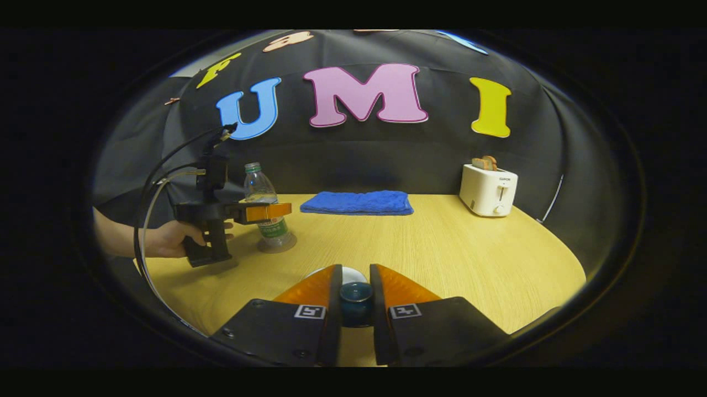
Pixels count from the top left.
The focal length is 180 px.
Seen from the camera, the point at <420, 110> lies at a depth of 19 in.
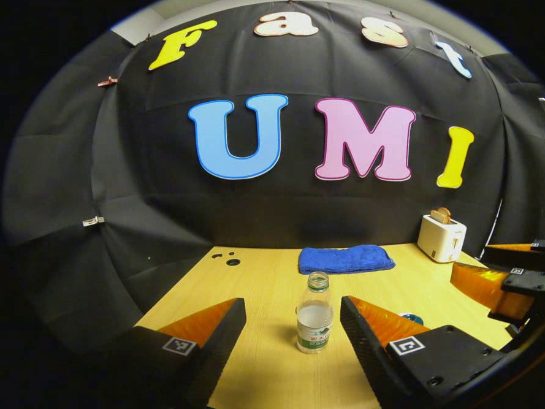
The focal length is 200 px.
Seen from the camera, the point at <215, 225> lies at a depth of 29 in.
